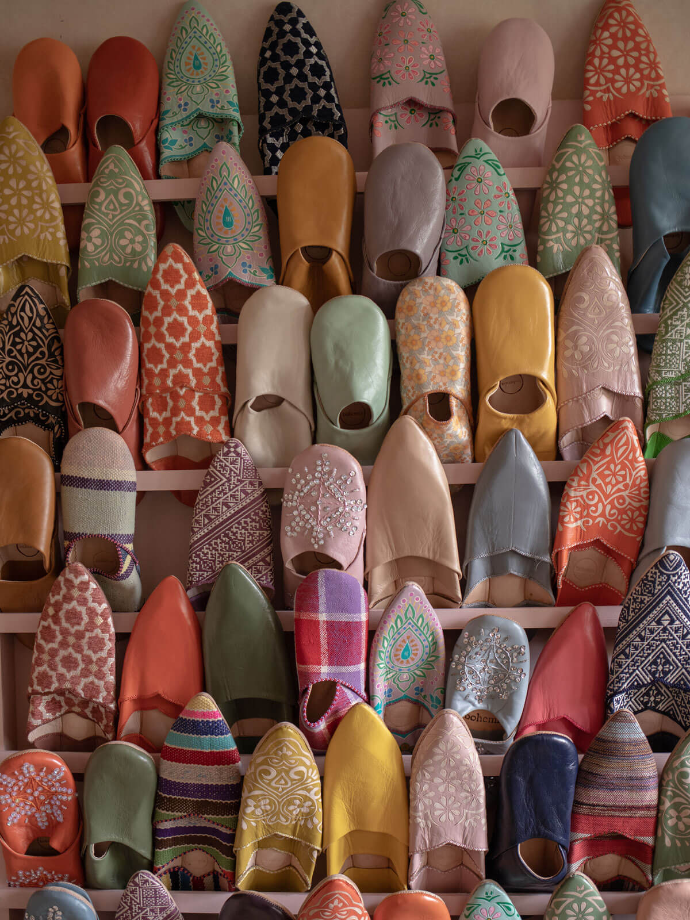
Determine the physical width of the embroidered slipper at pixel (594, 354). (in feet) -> Around 0.3 feet across.
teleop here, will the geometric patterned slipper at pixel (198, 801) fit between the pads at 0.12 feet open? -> Nope
